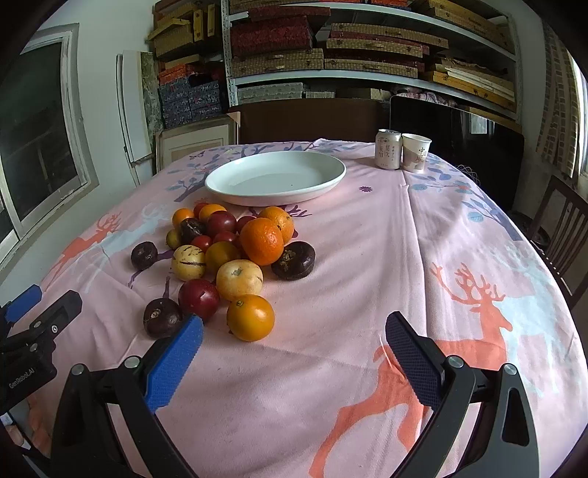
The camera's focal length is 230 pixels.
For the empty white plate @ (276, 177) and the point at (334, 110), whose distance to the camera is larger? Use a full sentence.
Looking at the empty white plate @ (276, 177) and the point at (334, 110), the one further back is the point at (334, 110).
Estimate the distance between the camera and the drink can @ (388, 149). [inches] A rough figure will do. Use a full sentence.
The distance from the camera to the drink can @ (388, 149) is 17 in.
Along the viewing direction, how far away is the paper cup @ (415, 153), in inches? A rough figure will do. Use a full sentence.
The camera is separated from the paper cup @ (415, 153) by 16 in.
